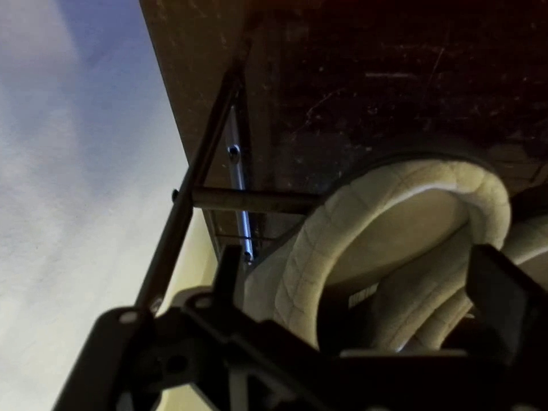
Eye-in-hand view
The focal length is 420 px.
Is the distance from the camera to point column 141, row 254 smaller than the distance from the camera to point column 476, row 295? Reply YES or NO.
NO

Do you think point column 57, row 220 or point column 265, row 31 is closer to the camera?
point column 265, row 31

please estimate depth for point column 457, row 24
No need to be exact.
about 30 cm

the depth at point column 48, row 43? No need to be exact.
about 58 cm

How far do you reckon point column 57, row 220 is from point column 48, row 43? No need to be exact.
about 25 cm

